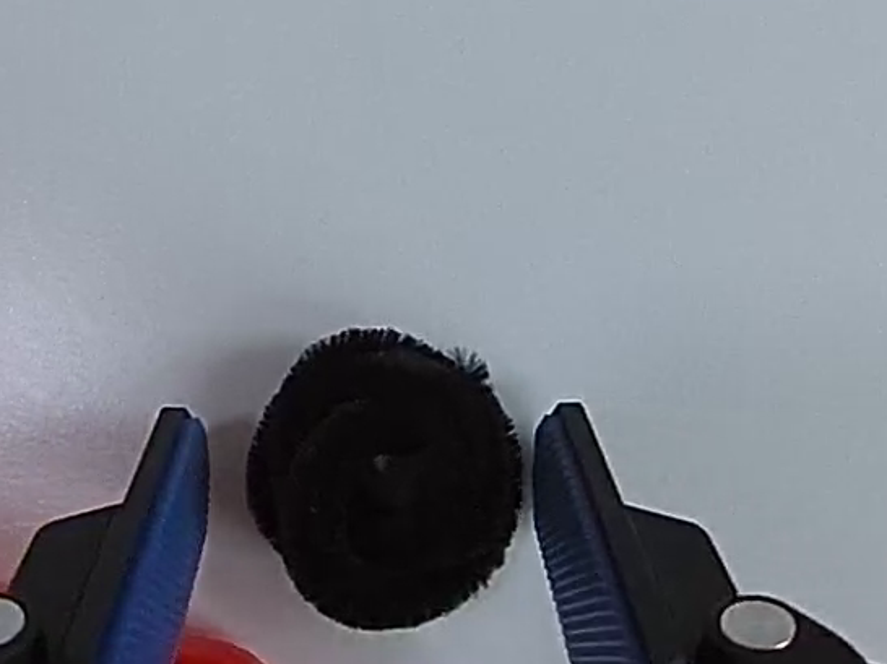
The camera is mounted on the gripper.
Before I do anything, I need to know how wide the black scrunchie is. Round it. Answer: Probably around 3 cm.
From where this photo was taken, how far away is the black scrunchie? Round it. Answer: Close to 11 cm.
